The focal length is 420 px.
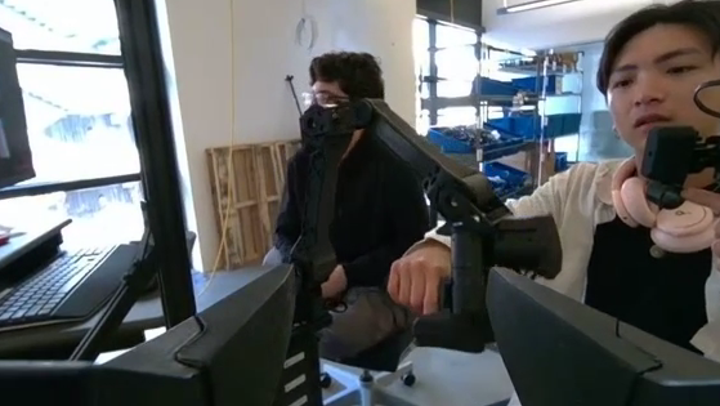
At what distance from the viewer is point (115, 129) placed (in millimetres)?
3164

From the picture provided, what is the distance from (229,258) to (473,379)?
7.664 ft

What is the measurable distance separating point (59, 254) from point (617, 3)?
19.214 feet

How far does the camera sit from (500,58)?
5.39 m

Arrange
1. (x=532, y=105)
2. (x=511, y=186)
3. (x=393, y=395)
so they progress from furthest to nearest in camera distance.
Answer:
(x=532, y=105), (x=511, y=186), (x=393, y=395)

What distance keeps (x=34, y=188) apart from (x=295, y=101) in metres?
2.13

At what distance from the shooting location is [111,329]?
644 mm

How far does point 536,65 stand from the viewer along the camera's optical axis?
534.6 centimetres

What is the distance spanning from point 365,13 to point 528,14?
241.9 centimetres

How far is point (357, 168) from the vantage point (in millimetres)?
1248

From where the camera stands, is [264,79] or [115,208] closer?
[115,208]

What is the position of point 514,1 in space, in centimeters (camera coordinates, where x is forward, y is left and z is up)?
(532.7, -194.9, 253.7)

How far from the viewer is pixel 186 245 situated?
0.57 meters

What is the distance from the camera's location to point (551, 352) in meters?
0.08

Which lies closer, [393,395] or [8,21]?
[393,395]

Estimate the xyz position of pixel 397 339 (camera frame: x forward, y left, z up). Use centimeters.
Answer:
(131.8, -11.8, -43.4)

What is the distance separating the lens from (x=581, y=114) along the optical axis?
5.21 metres

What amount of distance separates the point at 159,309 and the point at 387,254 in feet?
2.27

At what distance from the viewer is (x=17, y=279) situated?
2.793 ft

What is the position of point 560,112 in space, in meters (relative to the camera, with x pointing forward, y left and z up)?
(5.200, -2.477, 1.111)

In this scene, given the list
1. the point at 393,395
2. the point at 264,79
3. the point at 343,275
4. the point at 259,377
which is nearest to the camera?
the point at 259,377

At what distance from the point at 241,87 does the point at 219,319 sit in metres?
3.68
